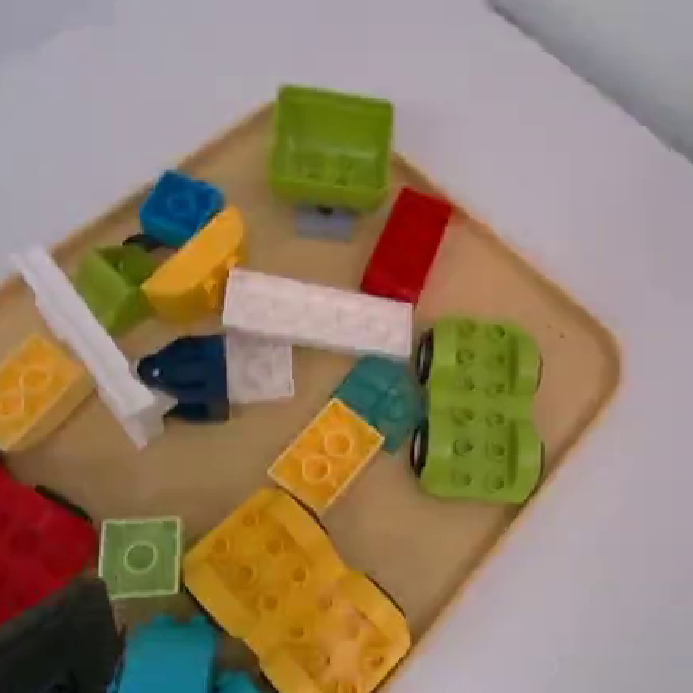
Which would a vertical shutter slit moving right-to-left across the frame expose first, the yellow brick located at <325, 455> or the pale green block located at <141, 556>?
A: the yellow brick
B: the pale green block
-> A: the yellow brick
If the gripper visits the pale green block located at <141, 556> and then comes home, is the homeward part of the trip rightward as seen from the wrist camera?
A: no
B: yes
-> B: yes
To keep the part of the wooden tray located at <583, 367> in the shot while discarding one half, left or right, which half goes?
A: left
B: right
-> A: left
